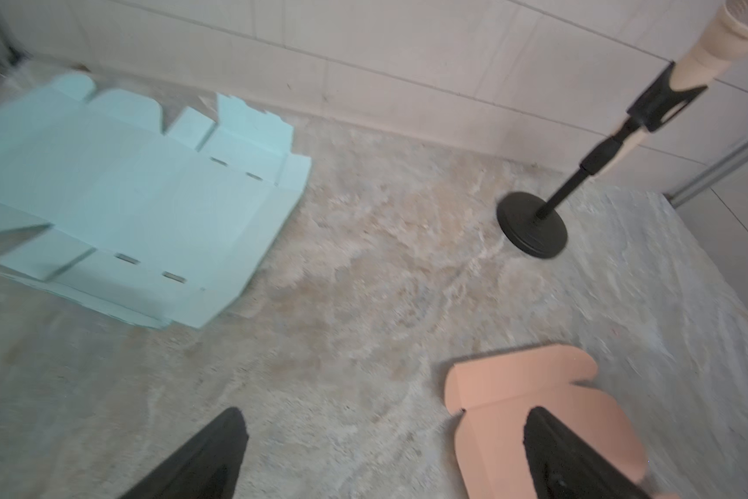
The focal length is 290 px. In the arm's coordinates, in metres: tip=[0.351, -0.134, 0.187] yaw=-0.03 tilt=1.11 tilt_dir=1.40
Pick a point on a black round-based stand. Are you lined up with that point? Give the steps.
Black round-based stand: pixel (531, 226)
Going straight down, the gripper lands at: (321, 459)
Error right in the image ~ 0.275 m
Error up in the image ~ 0.269 m
Image right, in the arm's axes = (cos(yaw), sin(yaw)) = (cos(-0.03), sin(-0.03)) = (1.000, -0.030)
Image up, in the arm's axes = (-sin(yaw), cos(yaw)) = (0.030, 1.000)
Move = error right * image right + error up * image up = 0.275 * (1.000, -0.030) + 0.269 * (0.030, 1.000) = (0.283, 0.261) m
New position = tip + move = (0.351, -0.134) + (0.283, 0.261) = (0.634, 0.127) m
Distance to move = sqrt(0.283**2 + 0.261**2) = 0.385 m
Lined up (within 0.02 m)? 0.385 >= 0.02, so no
